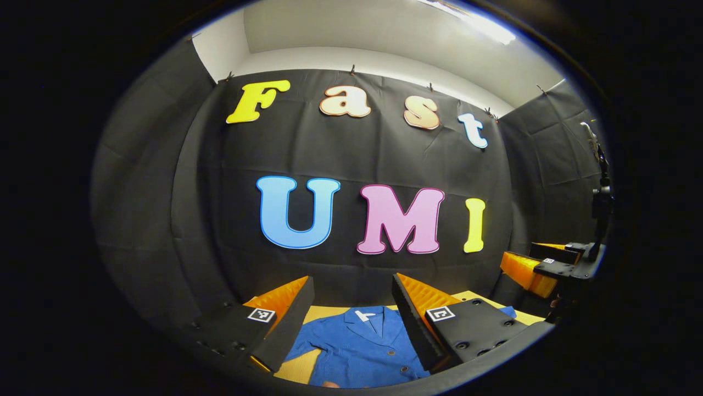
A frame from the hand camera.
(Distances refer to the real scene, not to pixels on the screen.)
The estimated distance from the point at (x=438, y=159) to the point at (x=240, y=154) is nine hundred four millimetres.
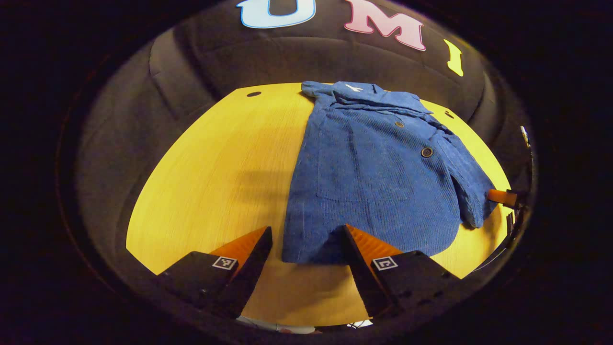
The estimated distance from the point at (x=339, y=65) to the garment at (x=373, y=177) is five hundred fifty-four millimetres.
